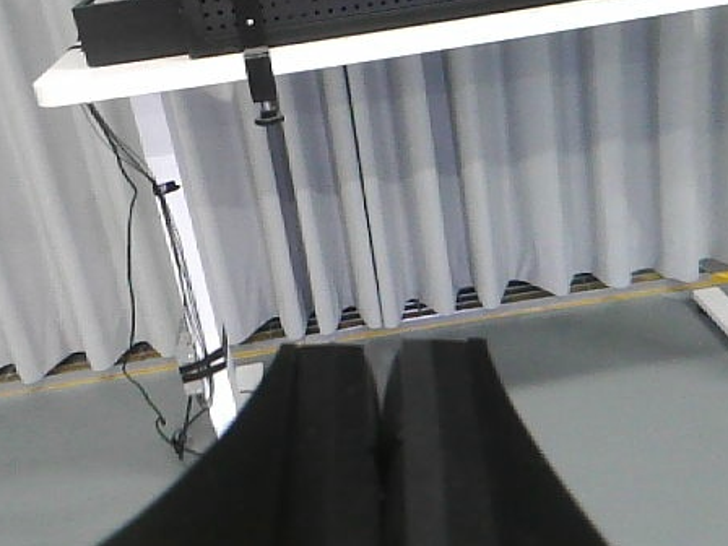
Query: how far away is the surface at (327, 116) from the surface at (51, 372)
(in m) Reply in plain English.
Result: Close to 0.89 metres.
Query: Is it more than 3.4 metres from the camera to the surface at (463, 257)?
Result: No.
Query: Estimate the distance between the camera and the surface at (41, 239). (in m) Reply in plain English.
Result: The camera is 1.80 metres from the surface at (41, 239).
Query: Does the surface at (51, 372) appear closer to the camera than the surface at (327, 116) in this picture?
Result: No.
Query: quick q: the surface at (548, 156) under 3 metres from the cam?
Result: Yes.
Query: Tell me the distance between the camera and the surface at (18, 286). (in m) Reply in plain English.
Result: The surface at (18, 286) sits about 1.82 metres away.
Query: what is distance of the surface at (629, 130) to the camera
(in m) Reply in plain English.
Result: The surface at (629, 130) sits about 1.74 metres away.
